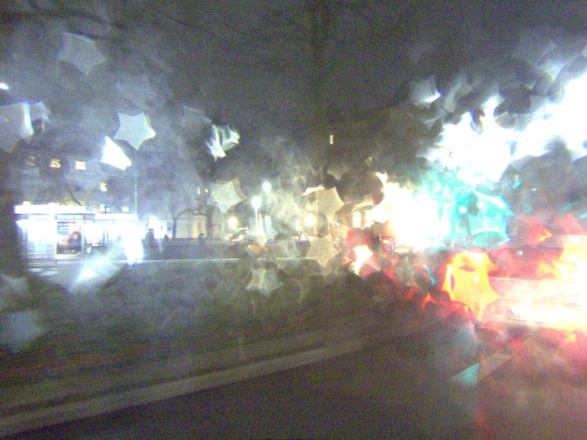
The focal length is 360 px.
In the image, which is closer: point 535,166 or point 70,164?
point 535,166

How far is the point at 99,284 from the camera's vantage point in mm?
6566

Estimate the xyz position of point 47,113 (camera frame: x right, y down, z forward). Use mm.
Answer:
(-6234, -2579, 9125)

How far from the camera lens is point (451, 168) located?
46.8 feet

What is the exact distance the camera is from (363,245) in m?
20.3

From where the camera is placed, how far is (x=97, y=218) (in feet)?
85.3

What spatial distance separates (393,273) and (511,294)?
326cm

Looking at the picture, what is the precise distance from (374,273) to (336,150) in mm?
45750

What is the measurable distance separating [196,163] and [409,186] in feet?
83.1

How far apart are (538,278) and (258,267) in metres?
6.21

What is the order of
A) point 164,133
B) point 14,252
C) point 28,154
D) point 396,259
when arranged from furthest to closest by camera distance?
point 28,154
point 396,259
point 164,133
point 14,252

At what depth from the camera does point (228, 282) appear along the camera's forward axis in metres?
7.08

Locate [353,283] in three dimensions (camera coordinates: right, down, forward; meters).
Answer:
(1.12, 1.15, 6.78)

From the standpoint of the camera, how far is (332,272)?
8670mm

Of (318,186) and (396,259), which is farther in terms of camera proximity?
(396,259)

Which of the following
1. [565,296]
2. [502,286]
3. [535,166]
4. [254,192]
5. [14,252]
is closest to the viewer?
[565,296]

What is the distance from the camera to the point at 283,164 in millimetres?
9245

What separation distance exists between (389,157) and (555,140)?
22.3 metres

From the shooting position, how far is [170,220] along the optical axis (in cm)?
5812

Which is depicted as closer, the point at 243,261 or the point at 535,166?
the point at 243,261

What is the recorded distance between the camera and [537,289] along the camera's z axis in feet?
14.0

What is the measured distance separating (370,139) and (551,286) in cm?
591

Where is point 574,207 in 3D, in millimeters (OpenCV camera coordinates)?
(31638, -1330, 40815)
